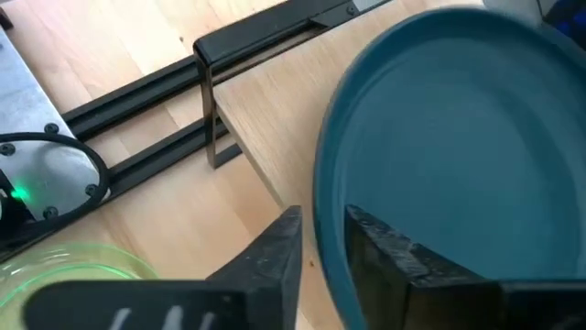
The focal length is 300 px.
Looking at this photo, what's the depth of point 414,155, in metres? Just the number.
0.150
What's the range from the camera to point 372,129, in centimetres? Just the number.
14.3
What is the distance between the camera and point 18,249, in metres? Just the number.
0.216
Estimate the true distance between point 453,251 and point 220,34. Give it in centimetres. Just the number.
15.3
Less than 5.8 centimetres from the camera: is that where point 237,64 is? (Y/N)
N
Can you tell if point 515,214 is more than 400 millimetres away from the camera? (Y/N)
N
